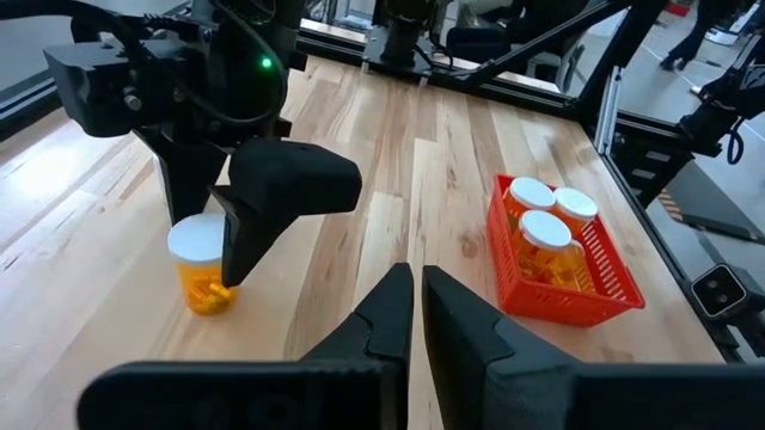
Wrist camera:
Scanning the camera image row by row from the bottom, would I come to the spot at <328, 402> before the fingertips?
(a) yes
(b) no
(a)
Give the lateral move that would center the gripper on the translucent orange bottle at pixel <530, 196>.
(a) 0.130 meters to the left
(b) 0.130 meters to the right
(b)
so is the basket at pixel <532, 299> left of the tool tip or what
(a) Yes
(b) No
(b)
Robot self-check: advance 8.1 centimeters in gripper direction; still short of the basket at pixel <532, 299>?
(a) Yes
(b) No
(a)
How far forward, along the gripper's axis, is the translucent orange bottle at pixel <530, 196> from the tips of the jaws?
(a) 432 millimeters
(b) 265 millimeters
(b)
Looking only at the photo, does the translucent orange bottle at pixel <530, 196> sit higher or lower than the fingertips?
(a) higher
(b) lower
(a)
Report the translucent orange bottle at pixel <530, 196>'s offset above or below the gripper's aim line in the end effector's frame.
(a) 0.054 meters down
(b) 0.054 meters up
(a)
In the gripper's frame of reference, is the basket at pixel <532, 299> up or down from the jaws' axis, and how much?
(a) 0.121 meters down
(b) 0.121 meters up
(a)
